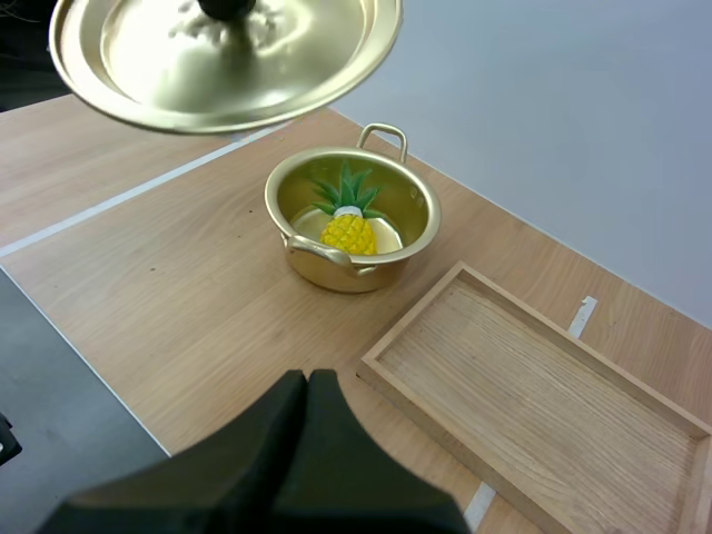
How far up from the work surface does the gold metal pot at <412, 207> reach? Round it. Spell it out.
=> nine centimetres
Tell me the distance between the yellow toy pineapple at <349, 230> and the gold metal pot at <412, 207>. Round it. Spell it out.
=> eight centimetres
